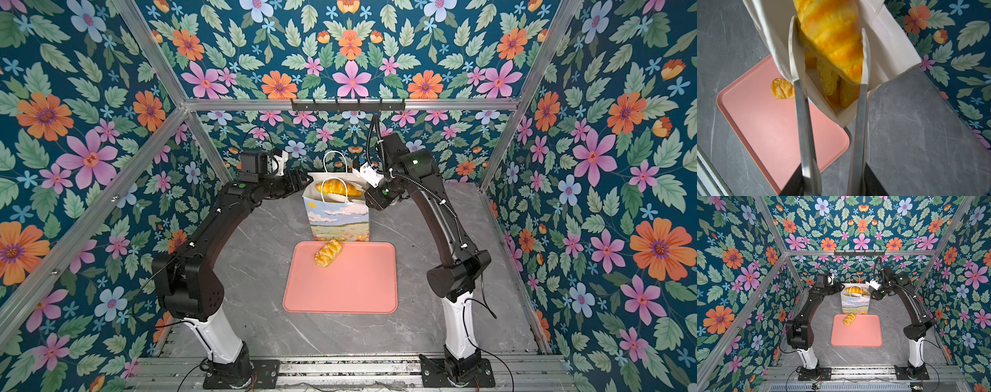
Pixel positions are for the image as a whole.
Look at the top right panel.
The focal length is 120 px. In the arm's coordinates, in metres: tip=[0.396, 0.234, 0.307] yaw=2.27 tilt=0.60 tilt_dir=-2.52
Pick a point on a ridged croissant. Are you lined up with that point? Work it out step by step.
Ridged croissant: at (831, 39)
Where the gripper would land if it went straight down: (826, 129)
Gap right in the picture: about 0.001 m
Gap up in the picture: about 0.107 m
Picture right, in the arm's axes = (cos(yaw), sin(yaw)) = (cos(2.27), sin(2.27)) = (-0.644, 0.765)
Picture up, in the arm's axes = (-sin(yaw), cos(yaw)) = (-0.765, -0.644)
Move = gap right * picture right + gap up * picture up = 0.001 * (-0.644, 0.765) + 0.107 * (-0.765, -0.644) = (-0.082, -0.068) m
Goal = tip + move = (0.396, 0.234) + (-0.082, -0.068) = (0.314, 0.166) m
Distance to move = sqrt((-0.082)^2 + (-0.068)^2) = 0.107 m
Lined up (within 0.02 m)? 0.107 >= 0.02, so no
